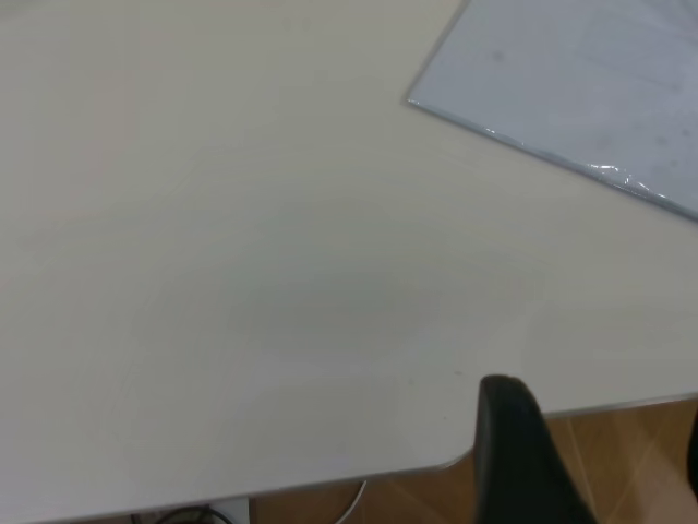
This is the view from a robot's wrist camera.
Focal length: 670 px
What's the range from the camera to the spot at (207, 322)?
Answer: 49.7cm
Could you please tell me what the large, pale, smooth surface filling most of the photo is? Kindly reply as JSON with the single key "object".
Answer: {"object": "table"}
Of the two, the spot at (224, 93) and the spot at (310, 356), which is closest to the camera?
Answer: the spot at (310, 356)
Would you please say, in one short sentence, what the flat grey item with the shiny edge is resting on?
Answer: The flat grey item is on the pale tabletop.
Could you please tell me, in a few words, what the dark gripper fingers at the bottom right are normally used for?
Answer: Grasping and holding objects
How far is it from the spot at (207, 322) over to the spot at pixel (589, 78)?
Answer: 38.8cm
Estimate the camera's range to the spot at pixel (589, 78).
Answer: 59.1cm
